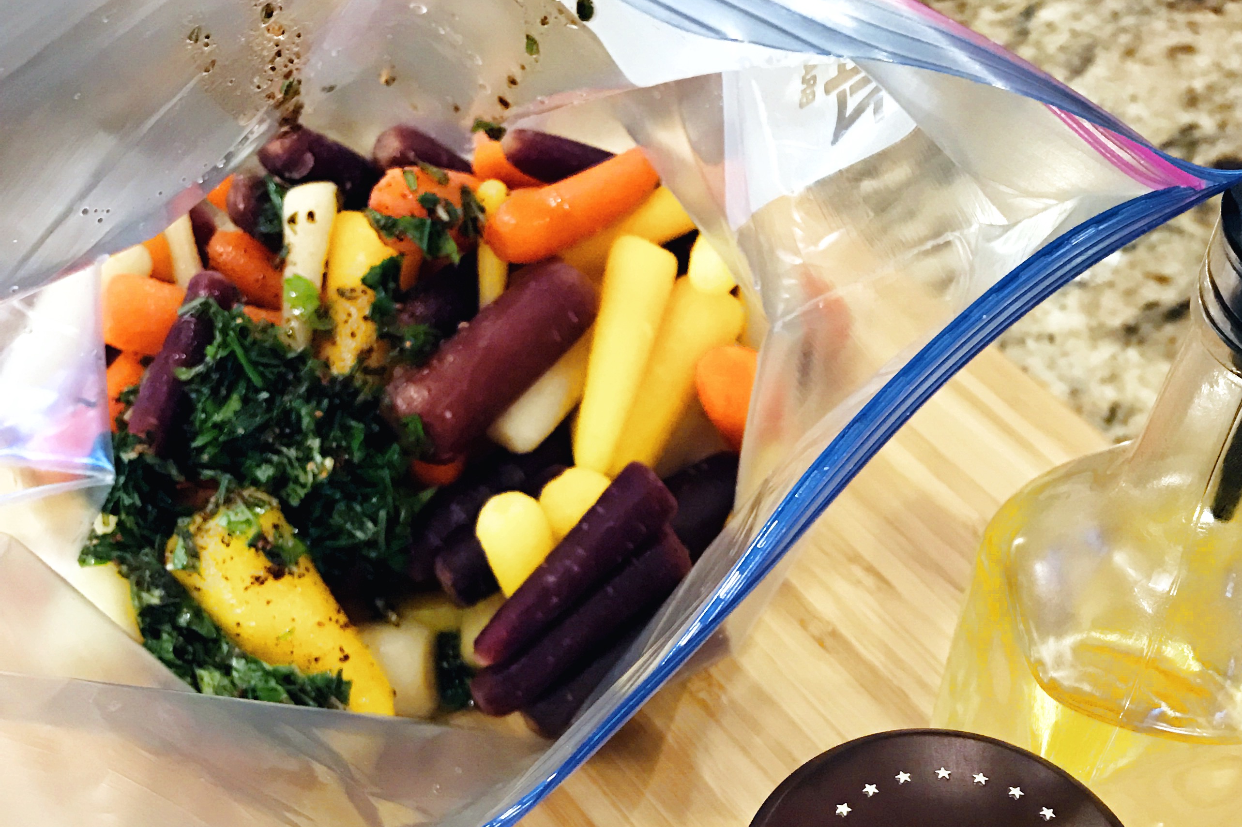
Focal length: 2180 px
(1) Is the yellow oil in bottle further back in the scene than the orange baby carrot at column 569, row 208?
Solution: No.
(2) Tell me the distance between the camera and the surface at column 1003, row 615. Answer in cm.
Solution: Roughly 35.9 cm.
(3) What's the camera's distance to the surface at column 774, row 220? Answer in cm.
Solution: Roughly 37.6 cm.
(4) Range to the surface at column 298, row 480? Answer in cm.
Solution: Roughly 40.1 cm.
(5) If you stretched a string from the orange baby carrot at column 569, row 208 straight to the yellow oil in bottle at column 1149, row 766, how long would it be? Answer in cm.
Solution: Roughly 15.7 cm.
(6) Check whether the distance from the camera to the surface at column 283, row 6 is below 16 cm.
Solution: No.
